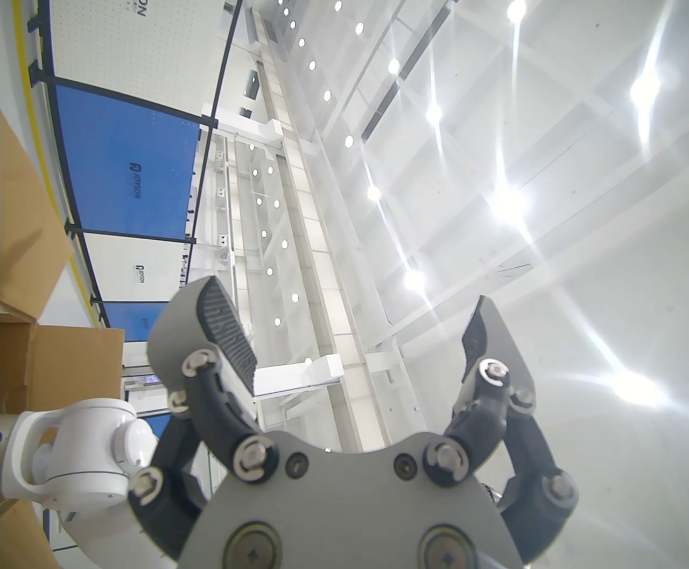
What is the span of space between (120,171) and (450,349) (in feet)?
14.27

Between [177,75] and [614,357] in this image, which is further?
[614,357]

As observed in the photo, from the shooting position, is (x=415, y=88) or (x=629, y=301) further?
(x=415, y=88)

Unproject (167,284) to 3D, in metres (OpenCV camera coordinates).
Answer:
(-2.468, -0.001, 3.332)

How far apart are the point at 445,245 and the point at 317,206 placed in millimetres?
3443

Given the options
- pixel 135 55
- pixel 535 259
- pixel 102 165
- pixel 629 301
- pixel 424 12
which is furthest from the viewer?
pixel 424 12

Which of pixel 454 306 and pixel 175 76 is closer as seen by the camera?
pixel 175 76

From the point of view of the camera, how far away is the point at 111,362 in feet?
1.30

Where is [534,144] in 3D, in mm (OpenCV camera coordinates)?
(2258, -1734, 3064)

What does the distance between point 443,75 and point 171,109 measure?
400.1cm

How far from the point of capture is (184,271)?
3.25 metres

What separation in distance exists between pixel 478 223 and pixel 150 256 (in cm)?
424.9

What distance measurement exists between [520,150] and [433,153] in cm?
130.7

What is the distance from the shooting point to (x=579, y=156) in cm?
273.9

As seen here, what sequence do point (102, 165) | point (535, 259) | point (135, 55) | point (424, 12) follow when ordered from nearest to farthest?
point (135, 55), point (102, 165), point (535, 259), point (424, 12)

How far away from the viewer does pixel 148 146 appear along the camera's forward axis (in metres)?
1.96

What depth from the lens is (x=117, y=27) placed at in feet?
4.46

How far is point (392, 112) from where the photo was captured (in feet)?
15.44

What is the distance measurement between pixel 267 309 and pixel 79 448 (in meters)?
7.29

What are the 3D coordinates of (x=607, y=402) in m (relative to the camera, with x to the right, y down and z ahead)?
(2.733, 1.273, 2.529)

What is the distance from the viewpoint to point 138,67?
5.108 ft

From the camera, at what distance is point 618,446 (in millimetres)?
2415

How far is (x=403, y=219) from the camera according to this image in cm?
457.5
